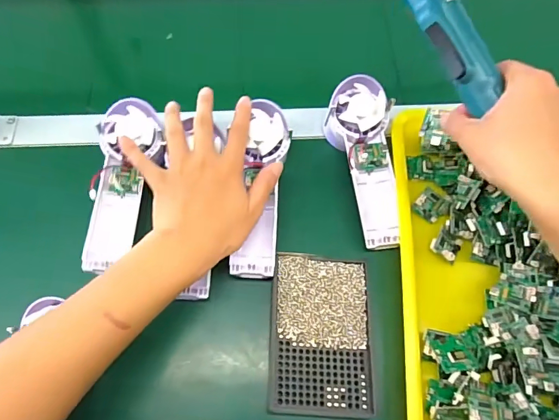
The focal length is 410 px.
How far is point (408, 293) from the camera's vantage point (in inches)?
15.01

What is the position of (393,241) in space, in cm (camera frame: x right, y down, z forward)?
(10.8, 3.1, 40.7)

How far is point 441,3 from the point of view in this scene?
353mm

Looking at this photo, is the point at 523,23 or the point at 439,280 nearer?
the point at 439,280

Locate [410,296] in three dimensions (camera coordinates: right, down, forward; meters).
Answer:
(0.116, 0.078, 0.380)

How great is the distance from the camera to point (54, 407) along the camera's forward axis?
24.2cm

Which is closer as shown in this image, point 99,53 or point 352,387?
point 352,387

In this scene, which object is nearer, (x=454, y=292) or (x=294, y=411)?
(x=294, y=411)

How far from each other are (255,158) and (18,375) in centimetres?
27.8

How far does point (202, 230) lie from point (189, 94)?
81.2 centimetres

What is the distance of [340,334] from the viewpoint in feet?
1.21

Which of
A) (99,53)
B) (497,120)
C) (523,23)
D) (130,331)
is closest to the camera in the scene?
(130,331)

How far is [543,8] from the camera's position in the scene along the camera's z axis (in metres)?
1.10

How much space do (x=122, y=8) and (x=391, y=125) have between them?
0.67 metres

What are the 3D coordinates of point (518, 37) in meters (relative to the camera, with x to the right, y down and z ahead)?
(0.624, -0.454, 1.157)

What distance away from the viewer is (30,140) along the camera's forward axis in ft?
1.46

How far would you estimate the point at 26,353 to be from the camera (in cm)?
23.4

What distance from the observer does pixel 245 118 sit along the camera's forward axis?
402 millimetres

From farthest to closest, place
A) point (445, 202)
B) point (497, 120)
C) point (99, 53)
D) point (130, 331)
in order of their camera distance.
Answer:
point (99, 53) > point (445, 202) > point (497, 120) > point (130, 331)

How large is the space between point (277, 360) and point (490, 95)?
0.28 meters

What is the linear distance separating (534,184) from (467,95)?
0.10 m

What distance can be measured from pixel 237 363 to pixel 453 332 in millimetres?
196

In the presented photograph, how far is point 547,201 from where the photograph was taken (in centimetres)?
29.7
